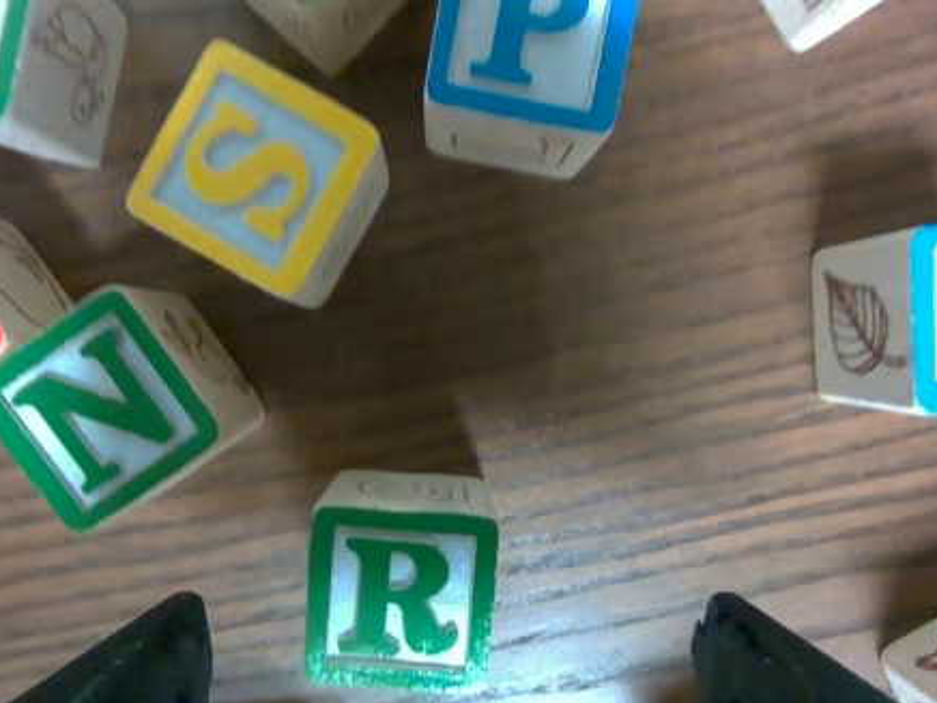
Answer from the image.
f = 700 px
Suppose the picture is reflected across a vertical line. Would the yellow-faced cube at x=263, y=179 then sit to the left or right of the pale block at x=525, y=65? right
In image pixel coordinates, with x growing rightward, does the yellow-faced cube at x=263, y=179 have a smaller x value than the pale block at x=525, y=65? yes
Measuring distance in pixels from the image's bottom edge, which of the pale block at x=525, y=65 or the yellow-faced cube at x=263, y=179 is closer? the yellow-faced cube
